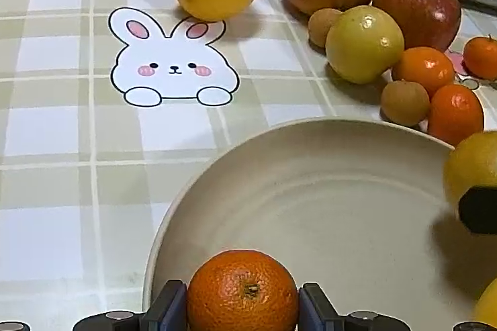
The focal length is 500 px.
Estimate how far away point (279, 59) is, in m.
0.302
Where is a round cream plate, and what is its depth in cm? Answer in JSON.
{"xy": [315, 190], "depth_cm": 22.5}
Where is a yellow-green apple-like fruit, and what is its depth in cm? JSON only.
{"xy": [363, 45], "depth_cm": 27.4}
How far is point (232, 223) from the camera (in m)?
0.202
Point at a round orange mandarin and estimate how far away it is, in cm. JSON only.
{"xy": [243, 307], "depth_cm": 14.3}
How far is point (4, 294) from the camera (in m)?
0.172
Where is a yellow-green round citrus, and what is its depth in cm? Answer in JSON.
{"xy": [491, 167], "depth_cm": 18.5}
